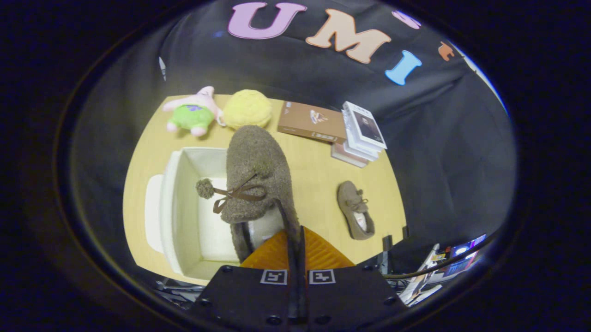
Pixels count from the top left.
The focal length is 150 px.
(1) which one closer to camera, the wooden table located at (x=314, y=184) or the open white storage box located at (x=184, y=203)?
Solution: the open white storage box
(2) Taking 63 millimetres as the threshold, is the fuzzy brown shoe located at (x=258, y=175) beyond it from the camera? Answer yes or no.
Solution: yes
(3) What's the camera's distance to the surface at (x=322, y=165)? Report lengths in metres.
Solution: 0.538 metres
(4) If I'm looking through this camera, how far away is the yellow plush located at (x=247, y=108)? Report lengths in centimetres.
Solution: 40.8 centimetres
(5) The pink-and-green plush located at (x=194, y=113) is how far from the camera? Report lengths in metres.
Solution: 0.337 metres
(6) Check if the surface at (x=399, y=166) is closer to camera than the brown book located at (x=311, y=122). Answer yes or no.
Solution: no
